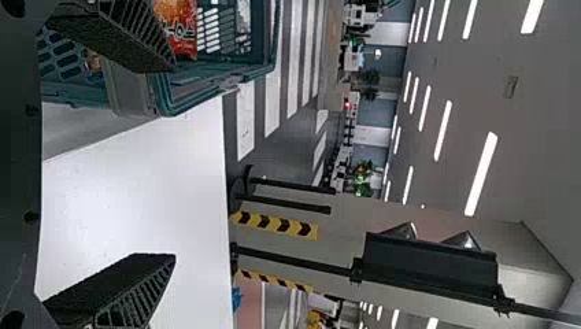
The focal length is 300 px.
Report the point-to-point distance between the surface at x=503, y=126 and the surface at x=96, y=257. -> approximately 428cm
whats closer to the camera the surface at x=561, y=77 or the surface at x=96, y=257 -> the surface at x=96, y=257
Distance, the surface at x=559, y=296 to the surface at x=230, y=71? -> approximately 301cm
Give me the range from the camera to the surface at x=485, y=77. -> approximately 430cm
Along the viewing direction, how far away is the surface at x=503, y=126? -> approximately 355cm
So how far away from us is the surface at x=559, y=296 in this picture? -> approximately 222cm
